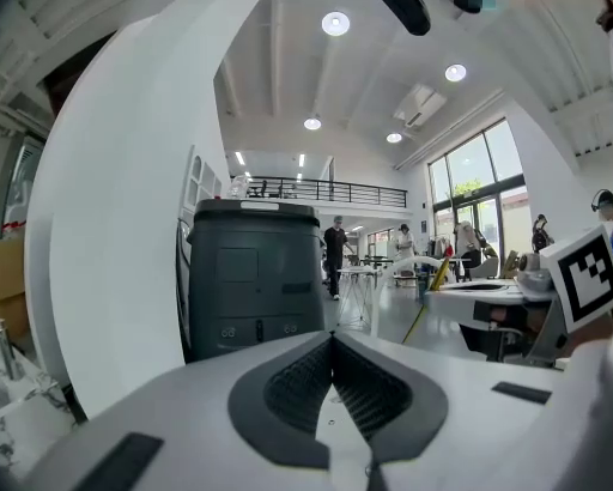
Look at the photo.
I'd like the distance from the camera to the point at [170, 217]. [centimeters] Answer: 41.7 cm
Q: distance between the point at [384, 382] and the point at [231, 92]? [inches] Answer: 246.0 in
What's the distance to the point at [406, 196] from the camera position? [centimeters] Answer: 622.7 cm
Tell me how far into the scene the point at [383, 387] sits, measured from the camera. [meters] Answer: 0.062 m
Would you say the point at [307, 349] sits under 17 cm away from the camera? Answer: yes
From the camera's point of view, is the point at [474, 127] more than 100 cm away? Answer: yes
